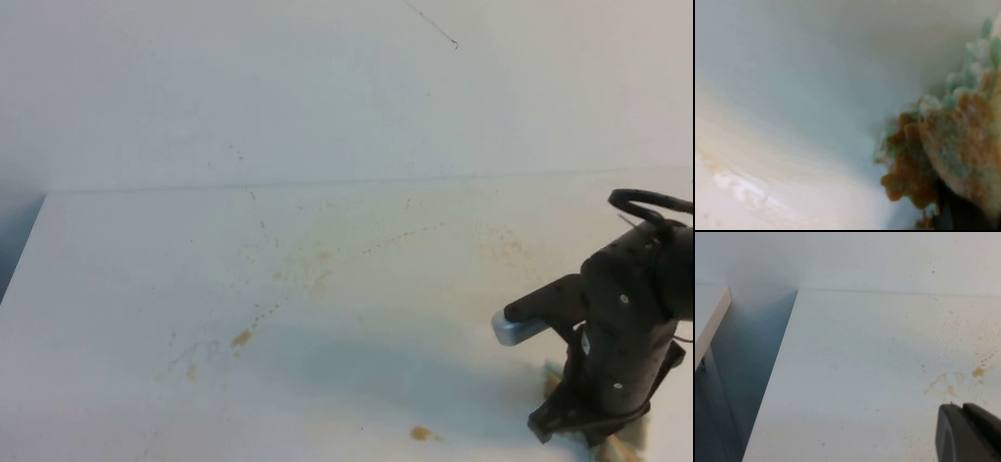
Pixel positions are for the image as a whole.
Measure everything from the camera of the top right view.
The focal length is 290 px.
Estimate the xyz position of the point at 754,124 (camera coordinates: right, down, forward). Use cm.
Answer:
(-3.9, 0.3, 12.6)

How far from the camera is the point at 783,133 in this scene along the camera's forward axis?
0.129m

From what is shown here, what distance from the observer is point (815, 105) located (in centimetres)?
12.4

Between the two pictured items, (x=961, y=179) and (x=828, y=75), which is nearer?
(x=961, y=179)

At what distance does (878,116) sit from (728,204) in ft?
0.282

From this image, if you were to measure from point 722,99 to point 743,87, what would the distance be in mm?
11

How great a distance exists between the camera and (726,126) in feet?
0.412

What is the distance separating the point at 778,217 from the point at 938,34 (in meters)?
0.115

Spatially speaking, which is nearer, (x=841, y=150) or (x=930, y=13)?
(x=930, y=13)

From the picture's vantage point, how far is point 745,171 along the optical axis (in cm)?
13.6

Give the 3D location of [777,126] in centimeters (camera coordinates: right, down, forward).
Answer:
(-2.9, 0.4, 12.7)

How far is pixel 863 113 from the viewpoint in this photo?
0.417 feet

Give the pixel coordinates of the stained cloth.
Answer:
(962, 138)

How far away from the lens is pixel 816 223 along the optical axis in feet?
0.501

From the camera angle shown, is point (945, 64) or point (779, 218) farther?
point (779, 218)

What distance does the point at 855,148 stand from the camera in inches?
5.30

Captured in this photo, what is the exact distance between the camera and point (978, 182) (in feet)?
0.301
